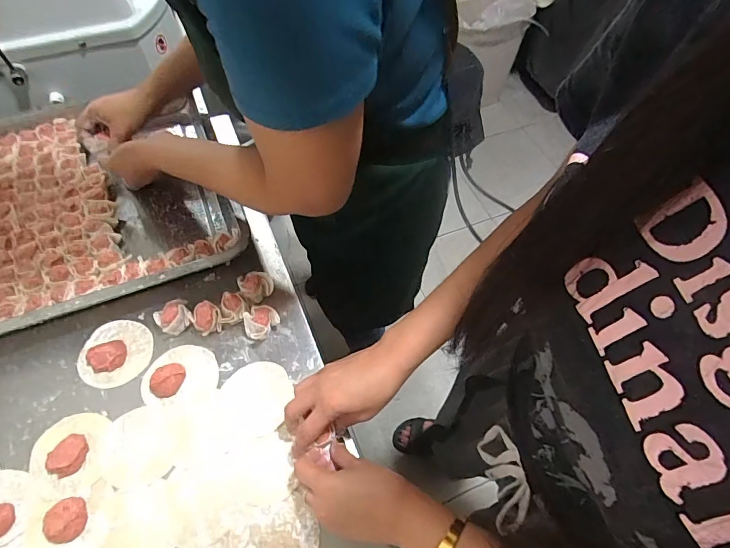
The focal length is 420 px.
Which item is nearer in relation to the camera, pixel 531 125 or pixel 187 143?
pixel 187 143

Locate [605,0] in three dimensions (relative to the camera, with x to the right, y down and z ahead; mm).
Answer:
(770, -877, 1352)

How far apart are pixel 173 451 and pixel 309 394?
169mm

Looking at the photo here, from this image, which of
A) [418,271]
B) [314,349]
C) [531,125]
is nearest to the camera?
[314,349]

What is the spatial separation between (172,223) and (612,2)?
1520 mm

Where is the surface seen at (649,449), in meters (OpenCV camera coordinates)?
(0.115, 0.070, 0.170)

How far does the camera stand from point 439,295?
0.421 meters

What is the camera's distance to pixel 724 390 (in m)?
0.152

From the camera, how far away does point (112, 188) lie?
63.1cm

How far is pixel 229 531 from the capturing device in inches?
16.28

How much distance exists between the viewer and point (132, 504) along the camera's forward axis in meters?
0.422

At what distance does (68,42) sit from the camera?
70.5 cm

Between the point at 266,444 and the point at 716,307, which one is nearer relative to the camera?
the point at 716,307

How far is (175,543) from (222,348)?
20.0cm

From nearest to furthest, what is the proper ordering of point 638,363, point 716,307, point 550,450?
1. point 716,307
2. point 638,363
3. point 550,450

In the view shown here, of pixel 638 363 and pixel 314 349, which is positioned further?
pixel 314 349

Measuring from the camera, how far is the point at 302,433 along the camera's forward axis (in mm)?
408

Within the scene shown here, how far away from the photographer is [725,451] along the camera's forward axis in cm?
14.9

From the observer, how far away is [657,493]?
0.165 metres

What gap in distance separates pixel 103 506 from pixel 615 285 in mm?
494

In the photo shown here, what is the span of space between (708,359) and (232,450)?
43.1 centimetres

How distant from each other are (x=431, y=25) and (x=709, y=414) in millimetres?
359

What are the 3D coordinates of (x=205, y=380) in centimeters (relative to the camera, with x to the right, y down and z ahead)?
(-18.5, 12.3, 49.1)
